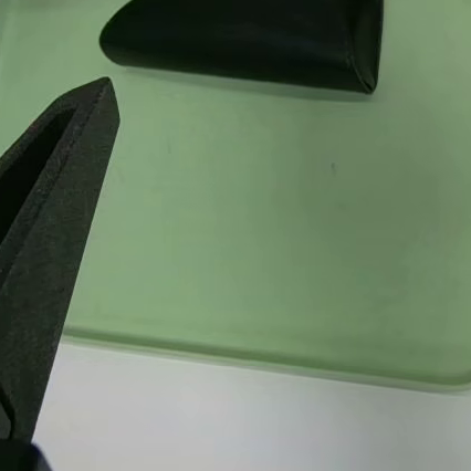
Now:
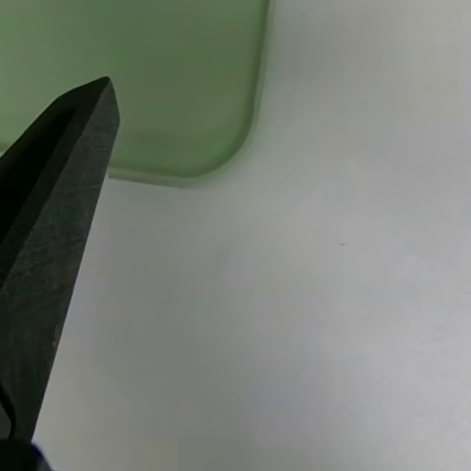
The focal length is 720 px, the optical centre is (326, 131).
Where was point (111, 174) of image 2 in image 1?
[387, 383]
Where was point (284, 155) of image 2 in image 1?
out of view
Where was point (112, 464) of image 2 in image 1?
out of view
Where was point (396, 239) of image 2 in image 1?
out of view
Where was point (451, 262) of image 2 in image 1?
out of view
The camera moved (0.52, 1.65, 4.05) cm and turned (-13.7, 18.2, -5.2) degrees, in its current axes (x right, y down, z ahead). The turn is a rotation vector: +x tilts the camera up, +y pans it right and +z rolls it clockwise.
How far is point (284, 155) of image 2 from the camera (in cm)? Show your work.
Same point in image 1: out of view, so can't triangulate
Depth ≈ 34.8 cm
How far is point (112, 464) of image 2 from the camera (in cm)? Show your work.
Same point in image 1: out of view, so can't triangulate
Depth ≈ 33.6 cm
